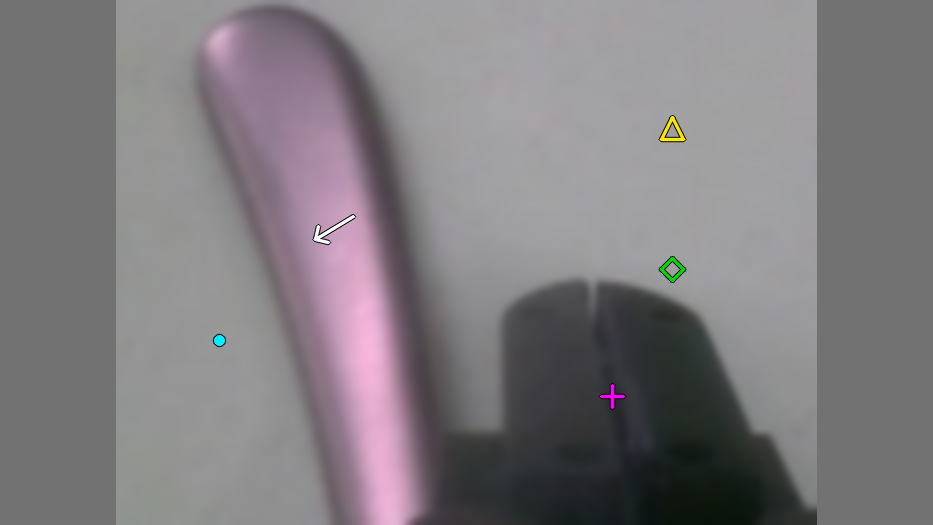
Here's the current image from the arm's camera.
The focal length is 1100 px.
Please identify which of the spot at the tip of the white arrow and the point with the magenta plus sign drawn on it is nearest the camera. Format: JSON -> {"answer": "point with the magenta plus sign drawn on it"}
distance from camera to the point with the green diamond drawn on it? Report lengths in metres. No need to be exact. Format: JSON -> {"answer_m": 0.12}
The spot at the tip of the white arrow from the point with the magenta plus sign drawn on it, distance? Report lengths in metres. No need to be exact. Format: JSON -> {"answer_m": 0.05}
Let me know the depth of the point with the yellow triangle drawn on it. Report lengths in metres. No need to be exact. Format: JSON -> {"answer_m": 0.13}
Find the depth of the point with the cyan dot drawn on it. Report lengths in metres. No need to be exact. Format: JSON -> {"answer_m": 0.12}
